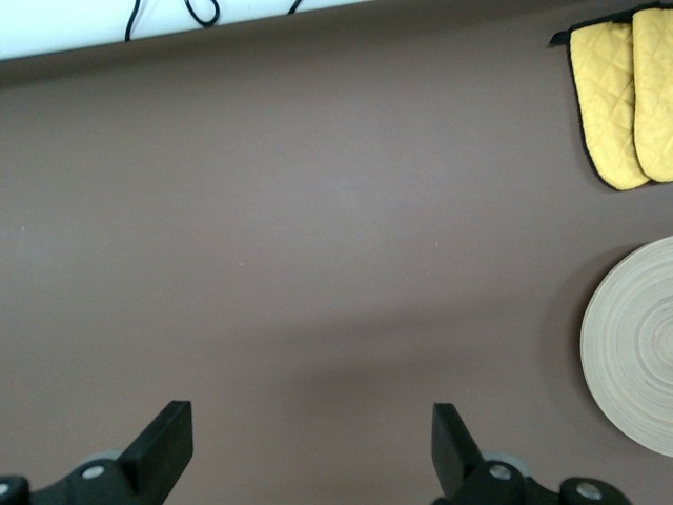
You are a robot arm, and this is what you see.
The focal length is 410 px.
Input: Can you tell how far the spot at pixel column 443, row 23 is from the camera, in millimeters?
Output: 564 millimeters
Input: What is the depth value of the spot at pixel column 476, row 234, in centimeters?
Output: 57.1 centimeters
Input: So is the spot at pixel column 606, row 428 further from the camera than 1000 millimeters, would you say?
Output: no
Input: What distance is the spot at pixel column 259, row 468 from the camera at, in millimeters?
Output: 599 millimeters
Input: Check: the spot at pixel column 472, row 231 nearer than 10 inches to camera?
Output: no
